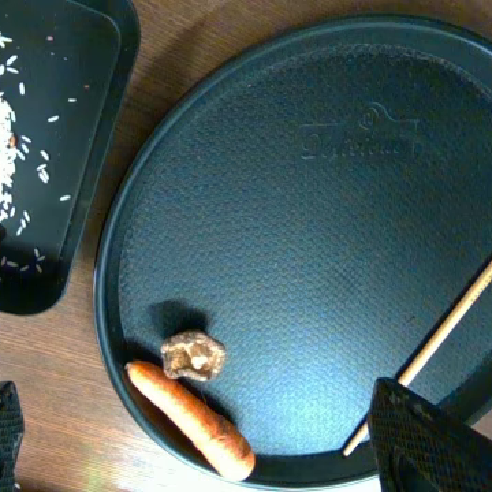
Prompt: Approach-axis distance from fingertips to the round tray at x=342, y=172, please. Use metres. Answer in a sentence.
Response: The approach depth from the fingertips to the round tray at x=342, y=172 is about 0.225 meters.

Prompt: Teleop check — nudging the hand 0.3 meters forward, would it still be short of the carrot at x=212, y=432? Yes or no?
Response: No.

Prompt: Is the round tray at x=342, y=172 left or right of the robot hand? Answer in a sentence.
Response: To grasp the round tray at x=342, y=172, the jaws have to slide right.

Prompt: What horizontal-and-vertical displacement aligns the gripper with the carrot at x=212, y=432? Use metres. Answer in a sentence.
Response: Relative to where the gripper currently aims, the carrot at x=212, y=432 lies 0.010 meters right and 0.195 meters down.

